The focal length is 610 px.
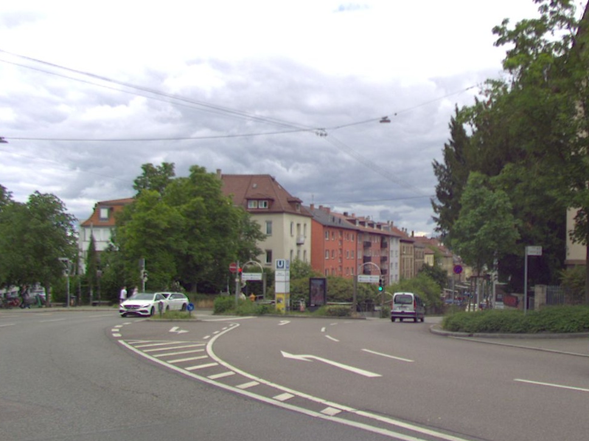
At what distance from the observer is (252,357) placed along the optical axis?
13858mm

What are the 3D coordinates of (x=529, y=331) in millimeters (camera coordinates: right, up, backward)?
(8024, -3671, -19771)

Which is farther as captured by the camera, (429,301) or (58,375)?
(429,301)

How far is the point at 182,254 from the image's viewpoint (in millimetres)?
53538

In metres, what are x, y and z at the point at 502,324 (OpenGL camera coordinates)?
(7.34, -3.58, -20.56)

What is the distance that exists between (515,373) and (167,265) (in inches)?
1729

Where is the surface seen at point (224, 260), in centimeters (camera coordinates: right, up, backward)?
(-648, -371, -5871)

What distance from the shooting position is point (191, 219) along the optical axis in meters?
56.3

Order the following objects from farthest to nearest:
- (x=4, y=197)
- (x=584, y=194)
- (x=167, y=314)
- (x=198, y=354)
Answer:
1. (x=4, y=197)
2. (x=167, y=314)
3. (x=584, y=194)
4. (x=198, y=354)

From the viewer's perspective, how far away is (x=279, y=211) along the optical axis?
79.5 meters

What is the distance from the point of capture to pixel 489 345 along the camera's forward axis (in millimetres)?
18509

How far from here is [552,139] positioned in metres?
17.9

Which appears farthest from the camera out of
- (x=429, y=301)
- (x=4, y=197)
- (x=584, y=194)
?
(x=4, y=197)

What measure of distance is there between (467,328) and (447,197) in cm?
1399

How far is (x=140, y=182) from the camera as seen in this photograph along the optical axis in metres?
72.3

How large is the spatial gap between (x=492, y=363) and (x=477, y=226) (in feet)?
40.6

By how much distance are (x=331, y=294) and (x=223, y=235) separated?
56.3ft

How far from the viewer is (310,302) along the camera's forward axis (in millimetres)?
45359

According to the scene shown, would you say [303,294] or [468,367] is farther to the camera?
[303,294]

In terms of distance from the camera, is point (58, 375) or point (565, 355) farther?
point (565, 355)

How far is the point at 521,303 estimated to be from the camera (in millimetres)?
31053

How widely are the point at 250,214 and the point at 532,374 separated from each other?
70761mm

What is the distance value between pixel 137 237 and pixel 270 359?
39.7 meters
